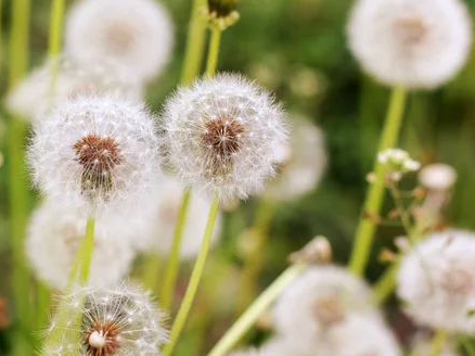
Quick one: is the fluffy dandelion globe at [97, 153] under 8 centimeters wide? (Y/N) Y.
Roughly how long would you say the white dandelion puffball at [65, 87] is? About 5.0 centimeters.
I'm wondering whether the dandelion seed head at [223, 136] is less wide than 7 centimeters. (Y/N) Y.
